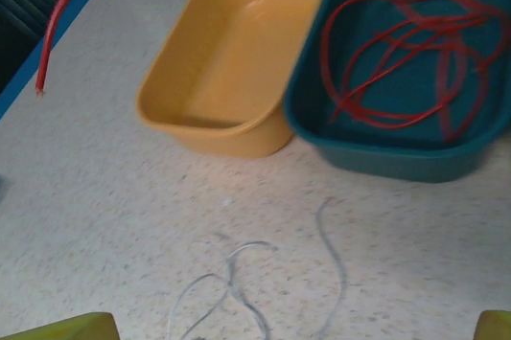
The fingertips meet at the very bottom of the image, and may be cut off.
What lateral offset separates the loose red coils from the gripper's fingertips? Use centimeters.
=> right by 11.5 cm
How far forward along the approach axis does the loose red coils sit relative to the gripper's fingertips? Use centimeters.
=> 31.5 cm
